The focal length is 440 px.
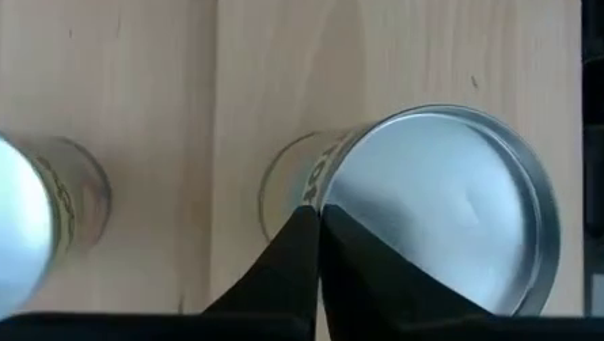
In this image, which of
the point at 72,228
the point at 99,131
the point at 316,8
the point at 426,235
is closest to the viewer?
the point at 426,235

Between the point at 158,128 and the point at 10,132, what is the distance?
0.072m

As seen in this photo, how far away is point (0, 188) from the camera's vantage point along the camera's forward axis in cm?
12.5

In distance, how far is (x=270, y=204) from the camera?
19.6 cm

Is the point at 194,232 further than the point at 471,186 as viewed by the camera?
Yes

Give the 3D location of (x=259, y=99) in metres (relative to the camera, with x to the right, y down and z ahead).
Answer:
(-0.019, -0.031, 0.193)

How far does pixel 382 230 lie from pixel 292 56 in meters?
0.108

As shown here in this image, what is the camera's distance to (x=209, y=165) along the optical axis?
0.233m

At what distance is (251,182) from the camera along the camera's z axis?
0.194 meters

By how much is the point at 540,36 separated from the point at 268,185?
0.518 feet

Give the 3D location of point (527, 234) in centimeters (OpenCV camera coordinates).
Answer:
(6.0, 1.7, 12.2)

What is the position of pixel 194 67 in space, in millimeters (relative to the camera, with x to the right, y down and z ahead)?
(-57, -55, 228)

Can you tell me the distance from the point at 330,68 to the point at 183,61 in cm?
8.1

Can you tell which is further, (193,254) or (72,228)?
(193,254)

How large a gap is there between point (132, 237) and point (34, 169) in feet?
0.344

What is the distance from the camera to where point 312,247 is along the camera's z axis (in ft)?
0.268

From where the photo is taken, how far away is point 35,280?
0.427 ft

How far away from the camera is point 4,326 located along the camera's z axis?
0.034m

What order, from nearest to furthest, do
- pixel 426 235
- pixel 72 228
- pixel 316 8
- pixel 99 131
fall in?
pixel 426 235 → pixel 72 228 → pixel 316 8 → pixel 99 131

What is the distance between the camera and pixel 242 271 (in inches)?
7.67

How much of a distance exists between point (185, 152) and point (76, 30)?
83mm

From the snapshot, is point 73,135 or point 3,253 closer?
point 3,253

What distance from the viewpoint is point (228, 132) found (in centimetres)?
19.0
